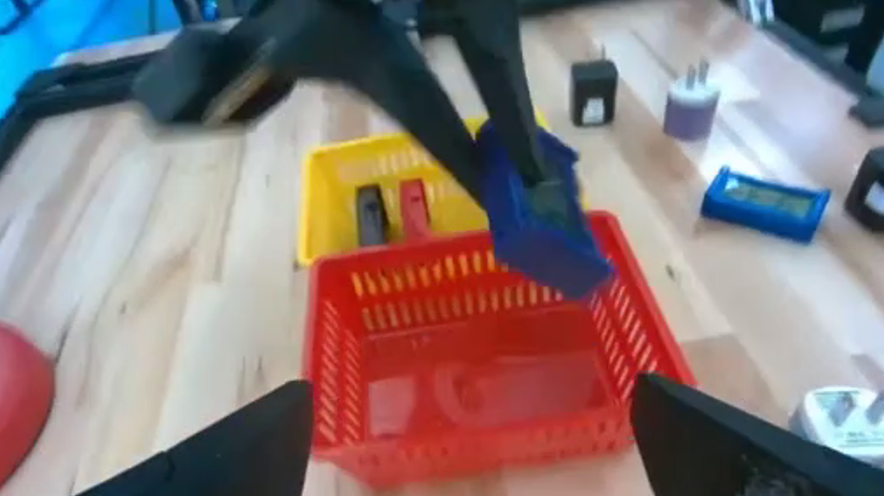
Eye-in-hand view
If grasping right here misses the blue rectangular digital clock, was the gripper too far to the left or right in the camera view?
left

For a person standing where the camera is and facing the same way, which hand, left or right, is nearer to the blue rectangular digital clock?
right

